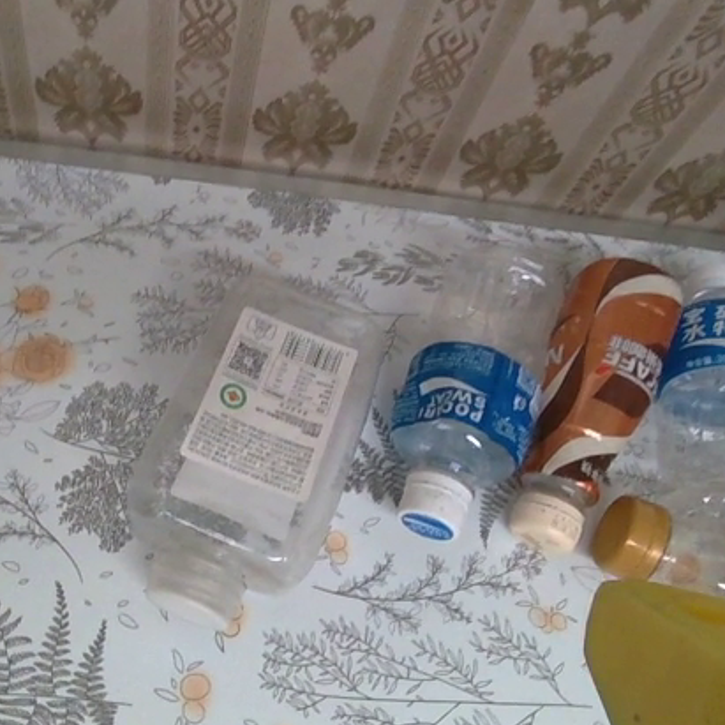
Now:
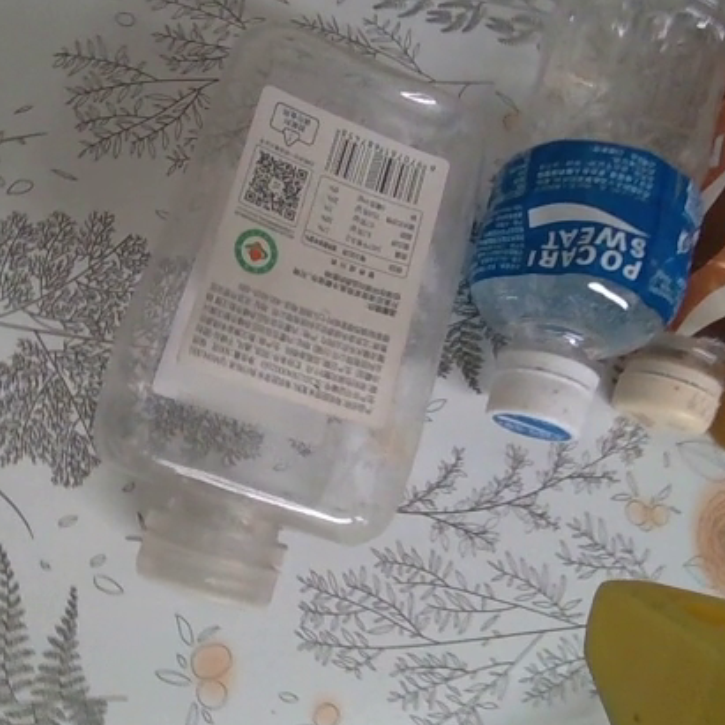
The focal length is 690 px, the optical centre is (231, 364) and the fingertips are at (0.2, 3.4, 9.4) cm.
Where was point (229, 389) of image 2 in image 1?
[210, 473]
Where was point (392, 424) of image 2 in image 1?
[313, 501]
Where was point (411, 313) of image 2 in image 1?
[329, 436]
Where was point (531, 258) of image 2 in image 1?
[421, 412]
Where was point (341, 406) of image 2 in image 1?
[280, 488]
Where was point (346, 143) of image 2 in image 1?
[293, 339]
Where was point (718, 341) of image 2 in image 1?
[572, 478]
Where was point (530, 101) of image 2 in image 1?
[437, 324]
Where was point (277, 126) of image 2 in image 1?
[251, 328]
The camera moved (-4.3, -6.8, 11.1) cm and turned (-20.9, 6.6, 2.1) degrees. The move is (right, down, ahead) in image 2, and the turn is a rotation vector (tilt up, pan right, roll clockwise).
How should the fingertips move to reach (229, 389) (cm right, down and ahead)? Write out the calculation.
In image 1: (210, 473)
Lens distortion: small
Corrected for the turn = (210, 473) rotated by (20.9, -6.6, -2.1) degrees = (128, 220)
Disparity in y = 220 - 389 = -169 px
Pixels from centre = 220 - 364 = -144 px
Depth = (focal length * move down - pixels from centre * move ahead) / disparity = (690 * (-6.8) - (-144) * 11.1) / (-169) = (-4692 - (-1598.4)) / (-169) = -3093.6 / (-169) = 18.3 cm
Right of the camera = (x - centre x) * depth / focal length = (229 - 231) * 18.3 / 690 = -0.1 cm
Down from the camera = (y - centre y) * depth / focal length = (389 - 364) * 18.3 / 690 = 0.7 cm
From the fingertips = (right, down, depth) - fingertips = (-0.1, 0.7, 18.3) - (0.2, 3.4, 9.4) = (-0.3, -2.7, 8.9) cm
Would closing now pinch that exact spot? no
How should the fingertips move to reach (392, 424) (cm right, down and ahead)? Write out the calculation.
In image 1: (313, 501)
Lens distortion: small
Corrected for the turn = (313, 501) rotated by (20.9, -6.6, -2.1) degrees = (232, 245)
Disparity in y = 245 - 424 = -179 px
Pixels from centre = 245 - 364 = -119 px
Depth = (focal length * move down - pixels from centre * move ahead) / disparity = (690 * (-6.8) - (-119) * 11.1) / (-179) = (-4692 - (-1320.9)) / (-179) = -3371.1 / (-179) = 18.8 cm
Right of the camera = (x - centre x) * depth / focal length = (392 - 231) * 18.8 / 690 = 4.4 cm
Down from the camera = (y - centre y) * depth / focal length = (424 - 364) * 18.8 / 690 = 1.6 cm
From the fingertips = (right, down, depth) - fingertips = (4.4, 1.6, 18.8) - (0.2, 3.4, 9.4) = (4.2, -1.8, 9.4) cm
Would closing now pinch that exact spot? no
